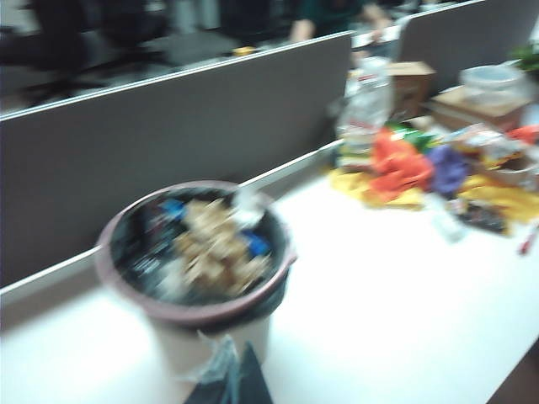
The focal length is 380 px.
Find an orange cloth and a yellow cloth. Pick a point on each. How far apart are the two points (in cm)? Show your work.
Orange cloth: at (402, 168), depth: about 99.5 cm
Yellow cloth: at (517, 204), depth: about 96.0 cm
Offset across the image: about 28.8 cm
Depth offset = 99.5 - 96.0 = 3.5 cm
Straight-line distance = sqrt(offset across the image^2 + depth offset^2) = sqrt(28.8^2 + 3.5^2) = 29.0 cm
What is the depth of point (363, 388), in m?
0.631
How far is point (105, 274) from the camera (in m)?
0.464
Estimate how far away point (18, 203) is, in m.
0.657
